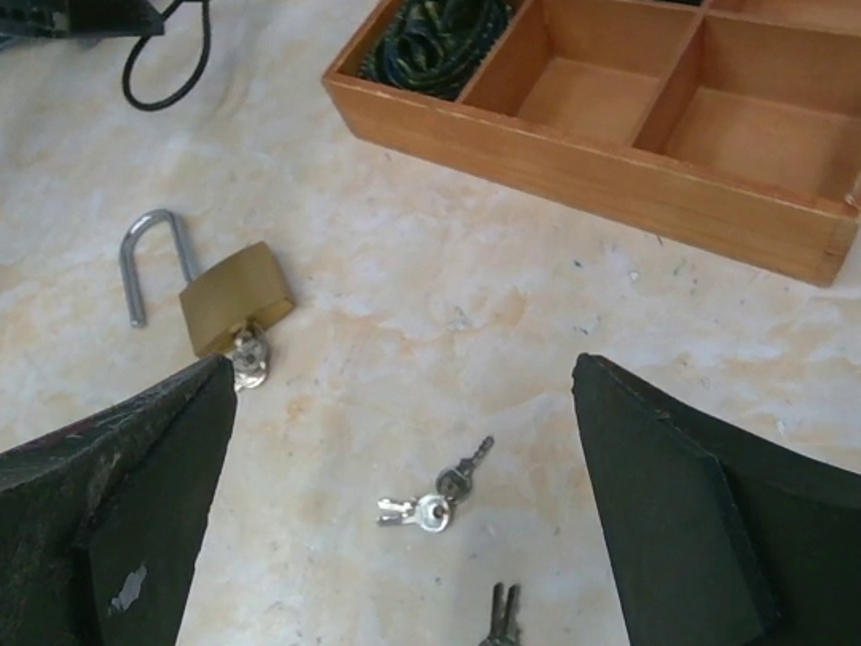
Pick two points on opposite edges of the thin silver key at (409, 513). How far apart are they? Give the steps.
Actual size: about 3.1 cm
Edges: (380, 513), (452, 513)
Size in pixels = 452 - 380 = 72 px
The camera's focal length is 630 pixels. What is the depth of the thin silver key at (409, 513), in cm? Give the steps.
Depth = focal length * actual size / size in pixels = 630 * 3.1 / 72 = 27.1 cm
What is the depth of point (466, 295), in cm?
30.2
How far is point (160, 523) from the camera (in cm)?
10.3
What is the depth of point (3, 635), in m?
0.065
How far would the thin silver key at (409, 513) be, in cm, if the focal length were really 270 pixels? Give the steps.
Depth = focal length * actual size / size in pixels = 270 * 3.1 / 72 = 11.6 cm
